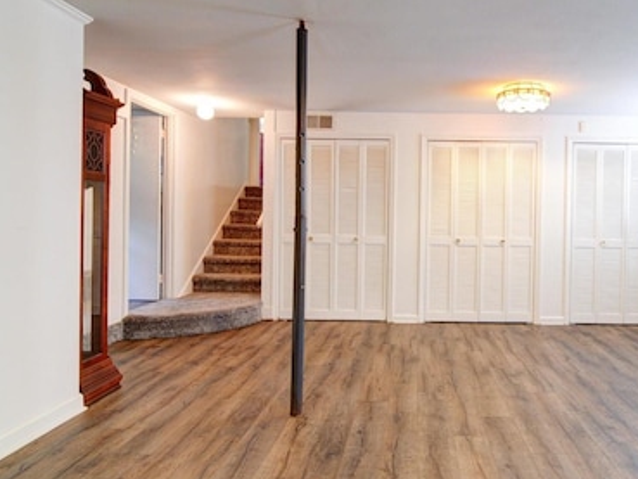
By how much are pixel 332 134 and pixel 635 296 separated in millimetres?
3904

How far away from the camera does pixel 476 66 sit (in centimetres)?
323

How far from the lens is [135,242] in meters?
5.68

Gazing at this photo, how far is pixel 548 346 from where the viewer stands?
3978 mm

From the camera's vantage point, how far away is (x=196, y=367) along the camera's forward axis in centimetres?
386

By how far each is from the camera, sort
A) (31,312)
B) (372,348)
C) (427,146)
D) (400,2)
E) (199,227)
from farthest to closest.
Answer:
(199,227) → (427,146) → (372,348) → (31,312) → (400,2)

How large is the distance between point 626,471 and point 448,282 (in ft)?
10.3

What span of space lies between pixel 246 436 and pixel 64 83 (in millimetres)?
2233

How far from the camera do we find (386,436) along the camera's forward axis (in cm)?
249

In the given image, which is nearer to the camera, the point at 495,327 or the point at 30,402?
the point at 30,402

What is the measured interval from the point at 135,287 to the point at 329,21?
406cm

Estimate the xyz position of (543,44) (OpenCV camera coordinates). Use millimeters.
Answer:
(1484, -1291, 2692)

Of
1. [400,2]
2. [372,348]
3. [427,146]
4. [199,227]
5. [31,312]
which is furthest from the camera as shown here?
[199,227]

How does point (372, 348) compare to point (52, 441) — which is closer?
point (52, 441)

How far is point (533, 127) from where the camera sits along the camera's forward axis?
15.3ft

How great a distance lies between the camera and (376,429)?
8.48 ft

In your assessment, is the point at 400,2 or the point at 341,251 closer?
the point at 400,2

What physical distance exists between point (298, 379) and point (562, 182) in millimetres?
3674

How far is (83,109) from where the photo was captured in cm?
310

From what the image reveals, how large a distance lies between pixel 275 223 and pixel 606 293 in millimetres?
3852

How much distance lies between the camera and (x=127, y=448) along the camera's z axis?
8.51 ft

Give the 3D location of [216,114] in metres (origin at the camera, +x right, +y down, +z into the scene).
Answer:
(-1.12, -1.48, 5.63)

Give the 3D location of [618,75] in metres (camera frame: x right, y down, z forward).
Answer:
(2.39, -1.32, 3.16)
